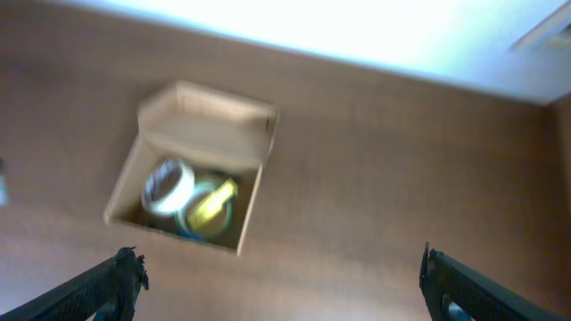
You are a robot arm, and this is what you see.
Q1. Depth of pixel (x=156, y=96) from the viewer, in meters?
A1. 0.565

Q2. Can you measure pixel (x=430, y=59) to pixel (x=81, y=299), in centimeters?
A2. 69.1

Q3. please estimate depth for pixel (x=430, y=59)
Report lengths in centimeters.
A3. 60.5

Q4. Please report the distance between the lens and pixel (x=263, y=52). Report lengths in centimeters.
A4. 62.6

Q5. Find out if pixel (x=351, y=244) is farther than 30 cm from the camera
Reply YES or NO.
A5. YES

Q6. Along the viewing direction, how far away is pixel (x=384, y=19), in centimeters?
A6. 52.7

